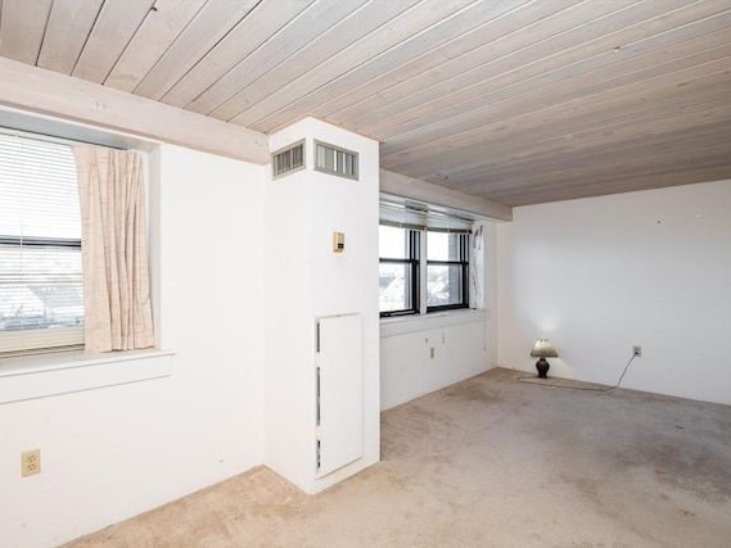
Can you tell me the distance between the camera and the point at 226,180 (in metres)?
2.44

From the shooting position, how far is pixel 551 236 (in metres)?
5.09

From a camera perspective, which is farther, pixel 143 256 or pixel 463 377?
pixel 463 377

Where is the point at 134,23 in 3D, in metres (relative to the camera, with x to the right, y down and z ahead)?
(-0.87, -0.94, 1.41)

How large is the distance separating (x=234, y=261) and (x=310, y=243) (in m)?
0.56

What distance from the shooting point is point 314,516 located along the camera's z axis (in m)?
2.07

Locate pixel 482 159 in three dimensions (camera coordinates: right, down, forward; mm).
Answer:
(950, -935, 3225)

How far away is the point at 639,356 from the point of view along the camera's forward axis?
4.53 metres

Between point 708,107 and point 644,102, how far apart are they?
413mm

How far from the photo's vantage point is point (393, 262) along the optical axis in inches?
166

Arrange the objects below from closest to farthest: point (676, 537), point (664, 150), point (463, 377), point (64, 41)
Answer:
point (64, 41), point (676, 537), point (664, 150), point (463, 377)

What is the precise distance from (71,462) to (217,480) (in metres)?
0.83

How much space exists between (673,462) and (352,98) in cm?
322

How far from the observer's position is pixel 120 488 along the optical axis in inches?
78.5

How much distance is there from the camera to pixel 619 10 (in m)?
1.43

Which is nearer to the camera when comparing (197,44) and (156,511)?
(197,44)

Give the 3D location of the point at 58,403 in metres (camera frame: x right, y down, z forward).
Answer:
(-1.50, 0.63, 1.82)

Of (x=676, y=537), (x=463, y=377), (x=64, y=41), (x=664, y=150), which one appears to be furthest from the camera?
(x=463, y=377)

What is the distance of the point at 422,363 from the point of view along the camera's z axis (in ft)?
14.0

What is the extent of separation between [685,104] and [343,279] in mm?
2142

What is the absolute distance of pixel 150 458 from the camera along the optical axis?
6.91 ft

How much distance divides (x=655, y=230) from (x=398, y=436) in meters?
3.66

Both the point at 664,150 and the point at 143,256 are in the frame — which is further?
the point at 664,150
